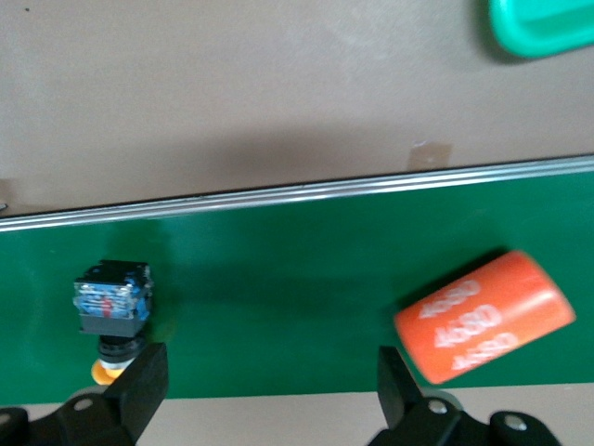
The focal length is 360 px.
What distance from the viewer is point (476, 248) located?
0.703ft

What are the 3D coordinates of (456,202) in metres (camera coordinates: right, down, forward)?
(0.090, -0.013, 0.206)

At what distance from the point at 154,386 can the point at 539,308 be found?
19.5 centimetres

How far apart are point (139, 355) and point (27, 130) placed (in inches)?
9.55

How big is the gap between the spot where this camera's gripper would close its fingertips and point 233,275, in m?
0.08

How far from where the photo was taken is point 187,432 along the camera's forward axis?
15.27 inches

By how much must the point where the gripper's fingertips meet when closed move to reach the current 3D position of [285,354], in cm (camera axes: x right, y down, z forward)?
(0.1, 3.2, 8.9)

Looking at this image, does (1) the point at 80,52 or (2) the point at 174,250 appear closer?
(2) the point at 174,250

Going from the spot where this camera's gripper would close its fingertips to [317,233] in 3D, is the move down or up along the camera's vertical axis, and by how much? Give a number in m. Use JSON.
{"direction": "up", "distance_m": 0.054}

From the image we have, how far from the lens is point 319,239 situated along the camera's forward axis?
0.22 meters

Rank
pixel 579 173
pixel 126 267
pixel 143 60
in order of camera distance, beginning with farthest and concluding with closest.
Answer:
pixel 143 60, pixel 126 267, pixel 579 173

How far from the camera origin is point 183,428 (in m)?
0.39

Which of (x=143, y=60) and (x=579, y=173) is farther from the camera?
(x=143, y=60)

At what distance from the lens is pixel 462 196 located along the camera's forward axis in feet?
0.67

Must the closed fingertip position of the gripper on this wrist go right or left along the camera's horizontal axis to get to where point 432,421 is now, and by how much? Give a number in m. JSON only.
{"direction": "right", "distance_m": 0.048}

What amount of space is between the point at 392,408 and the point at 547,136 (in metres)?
0.23

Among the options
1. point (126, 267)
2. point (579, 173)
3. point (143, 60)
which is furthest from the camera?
point (143, 60)

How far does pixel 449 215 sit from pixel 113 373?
0.800 ft

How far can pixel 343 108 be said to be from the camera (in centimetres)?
25.6

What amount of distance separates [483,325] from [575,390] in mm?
226

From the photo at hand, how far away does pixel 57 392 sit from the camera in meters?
0.28

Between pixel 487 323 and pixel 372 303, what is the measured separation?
0.220 feet

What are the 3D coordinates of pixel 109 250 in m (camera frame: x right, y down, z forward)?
(-0.124, 0.017, 0.233)

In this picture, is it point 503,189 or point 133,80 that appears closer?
point 503,189

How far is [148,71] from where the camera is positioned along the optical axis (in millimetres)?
256

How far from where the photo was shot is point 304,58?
24.6cm

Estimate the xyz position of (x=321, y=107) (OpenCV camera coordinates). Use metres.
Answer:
(0.016, -0.084, 0.257)
